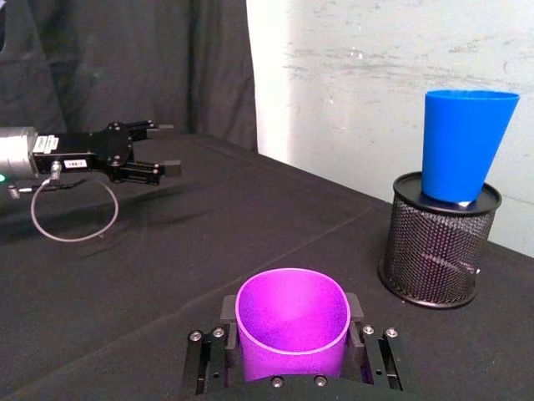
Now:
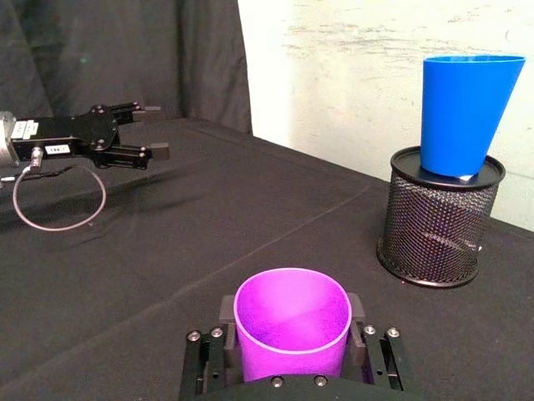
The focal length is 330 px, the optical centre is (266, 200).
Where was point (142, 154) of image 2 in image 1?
[155, 171]
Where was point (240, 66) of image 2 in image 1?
[248, 85]
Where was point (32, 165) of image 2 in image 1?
[51, 178]
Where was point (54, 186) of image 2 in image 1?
[65, 197]
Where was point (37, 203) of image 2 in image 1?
[52, 214]
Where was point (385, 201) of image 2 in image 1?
[387, 222]
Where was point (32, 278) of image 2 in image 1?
[44, 287]
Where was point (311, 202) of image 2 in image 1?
[315, 221]
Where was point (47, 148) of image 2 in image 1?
[65, 162]
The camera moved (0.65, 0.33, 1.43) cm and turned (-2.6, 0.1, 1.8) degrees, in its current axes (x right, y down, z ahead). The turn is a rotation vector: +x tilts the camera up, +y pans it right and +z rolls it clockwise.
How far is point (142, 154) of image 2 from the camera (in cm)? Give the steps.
Same point in image 1: (155, 171)
Lens distortion: small
Corrected for the turn = (155, 171) rotated by (2.6, -0.1, -1.8) degrees = (153, 159)
Disparity in x = 153 - 142 = 11 px
Pixels from centre = 153 - 266 = -113 px
Depth = (focal length · move right - pixels from centre · move ahead) / disparity = (330 · 0.65 - (-113) · 1.43) / 11 = (214.5 - (-161.59)) / 11 = 376.09 / 11 = 34.2 cm
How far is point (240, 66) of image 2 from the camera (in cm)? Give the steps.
Same point in image 1: (248, 85)
Lens distortion: small
Corrected for the turn = (248, 85) rotated by (2.6, -0.1, -1.8) degrees = (243, 69)
Disparity in x = 243 - 240 = 3 px, too small to triangulate
Depth by eye ≈ 87.8 cm
